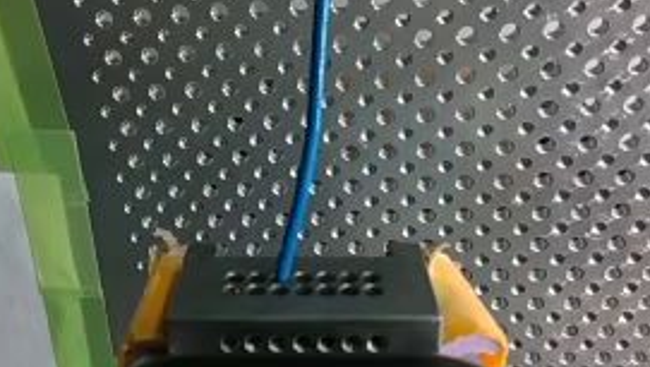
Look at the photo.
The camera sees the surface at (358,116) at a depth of 38 centimeters.
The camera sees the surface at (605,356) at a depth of 44 centimeters.
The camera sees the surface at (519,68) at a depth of 36 centimeters.
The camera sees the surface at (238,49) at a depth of 36 centimeters.
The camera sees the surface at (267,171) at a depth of 40 centimeters.
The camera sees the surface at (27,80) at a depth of 38 centimeters.
